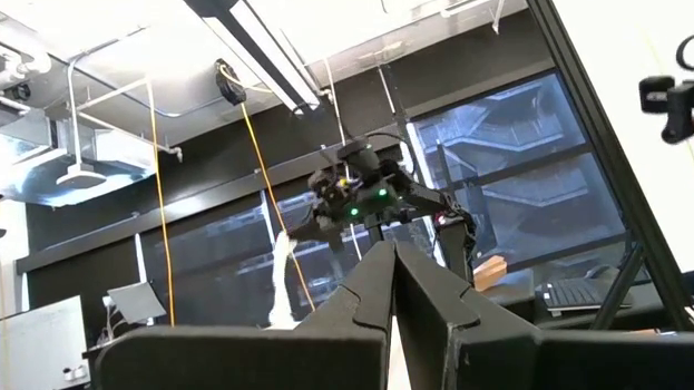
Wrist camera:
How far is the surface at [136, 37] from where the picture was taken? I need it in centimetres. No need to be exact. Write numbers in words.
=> Two hundred fifty-two centimetres.
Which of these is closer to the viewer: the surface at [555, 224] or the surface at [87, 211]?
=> The surface at [555, 224].
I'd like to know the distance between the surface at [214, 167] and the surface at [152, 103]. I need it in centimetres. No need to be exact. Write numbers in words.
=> Eighty centimetres.
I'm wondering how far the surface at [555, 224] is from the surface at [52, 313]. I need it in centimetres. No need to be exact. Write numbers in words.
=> Four hundred seventy-one centimetres.
